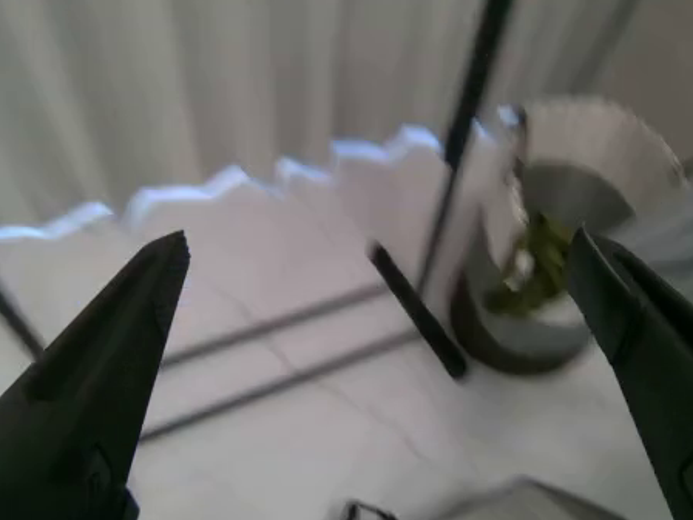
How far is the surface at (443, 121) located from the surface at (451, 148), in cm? Around 80.0 centimeters
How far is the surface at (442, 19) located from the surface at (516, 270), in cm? Around 92.0 centimeters
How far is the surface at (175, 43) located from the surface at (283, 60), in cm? Around 25.6 centimeters
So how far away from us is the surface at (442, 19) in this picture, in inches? Around 53.1 inches
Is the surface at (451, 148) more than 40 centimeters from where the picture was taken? Yes
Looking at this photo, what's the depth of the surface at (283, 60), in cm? Around 120.7 centimeters
